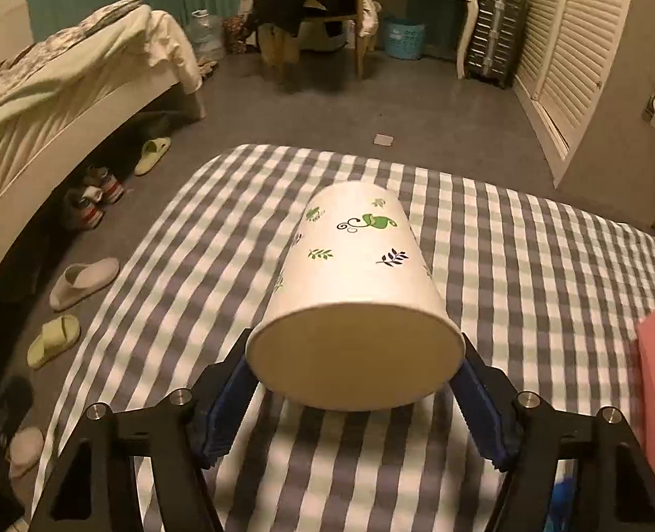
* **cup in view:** Yes.
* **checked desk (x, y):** x=533, y=267
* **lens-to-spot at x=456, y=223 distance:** 0.19 m.
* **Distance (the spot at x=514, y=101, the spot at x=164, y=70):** 1.94 m.
